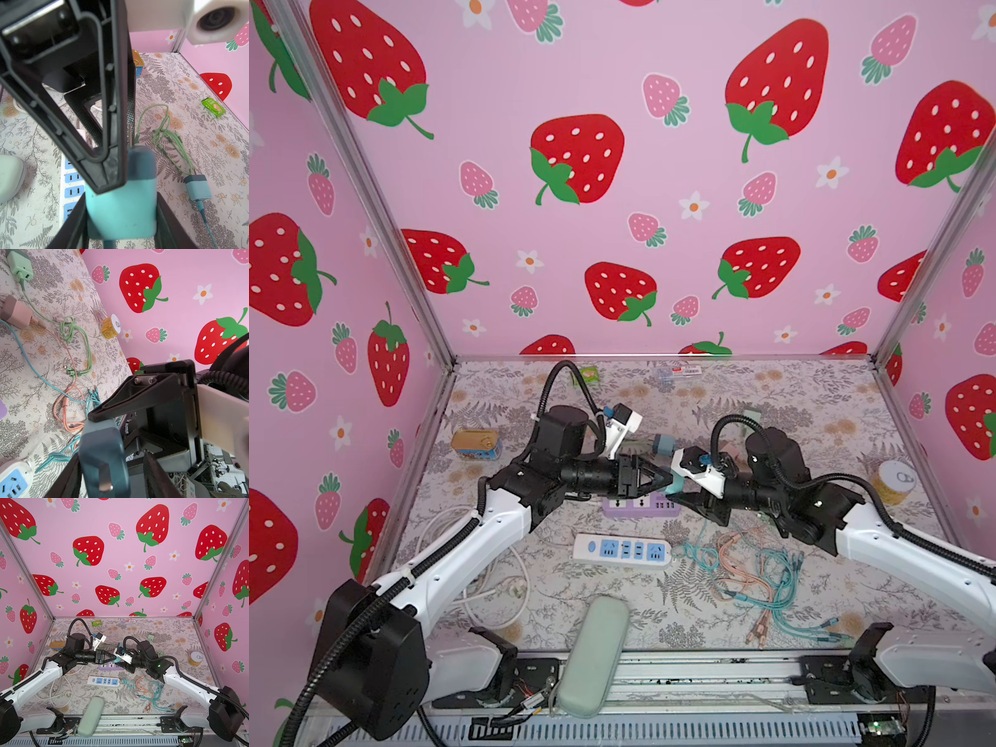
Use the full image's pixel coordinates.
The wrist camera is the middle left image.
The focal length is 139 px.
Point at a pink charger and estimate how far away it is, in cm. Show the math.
Position in the image: (15, 312)
Edges: (12, 323), (24, 304)
Apparent size = sqrt((24 - 12)^2 + (323 - 304)^2) = 22 px
Actual size ≈ 4.5 cm
Distance = focal length * actual size / apparent size = 139 * 4.5 / 22 = 28.4 cm
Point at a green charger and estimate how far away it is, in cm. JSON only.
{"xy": [19, 264], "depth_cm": 30.2}
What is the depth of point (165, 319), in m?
0.610
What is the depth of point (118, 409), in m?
0.109
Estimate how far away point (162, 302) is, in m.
0.589
